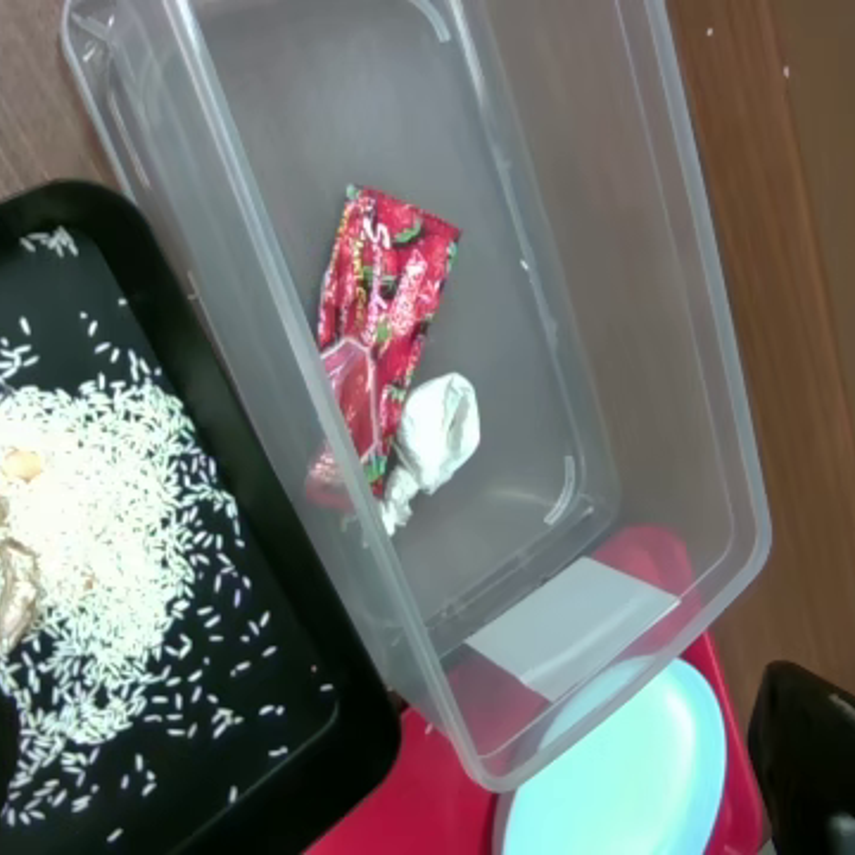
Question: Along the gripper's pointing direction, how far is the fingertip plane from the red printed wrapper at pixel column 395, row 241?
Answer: 26.4 cm along the approach axis.

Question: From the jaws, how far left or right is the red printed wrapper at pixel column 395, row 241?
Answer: It comes to 0.5 cm to the right.

